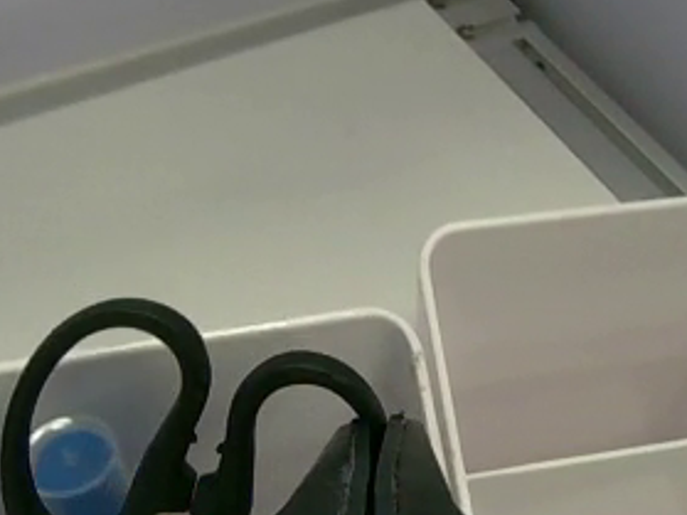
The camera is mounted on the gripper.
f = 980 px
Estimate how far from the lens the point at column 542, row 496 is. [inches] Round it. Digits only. 8
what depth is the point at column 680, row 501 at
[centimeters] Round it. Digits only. 21
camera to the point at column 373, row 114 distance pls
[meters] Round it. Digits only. 0.43
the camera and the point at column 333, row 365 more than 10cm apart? Yes.
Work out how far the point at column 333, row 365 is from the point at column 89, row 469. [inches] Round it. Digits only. 2
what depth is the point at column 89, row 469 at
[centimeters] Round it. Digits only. 17
